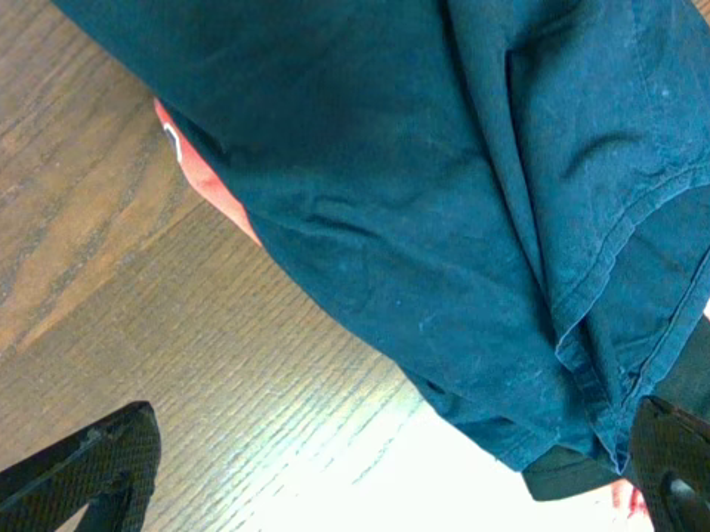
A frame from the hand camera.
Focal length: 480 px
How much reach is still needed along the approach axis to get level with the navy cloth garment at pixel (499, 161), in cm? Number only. 14.2
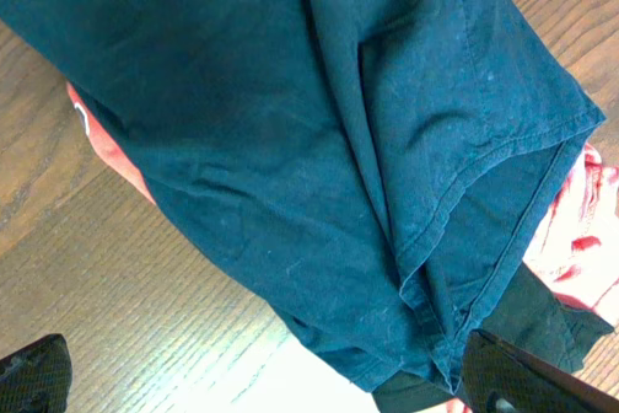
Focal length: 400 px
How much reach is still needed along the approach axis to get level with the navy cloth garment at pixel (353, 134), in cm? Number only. 14.3
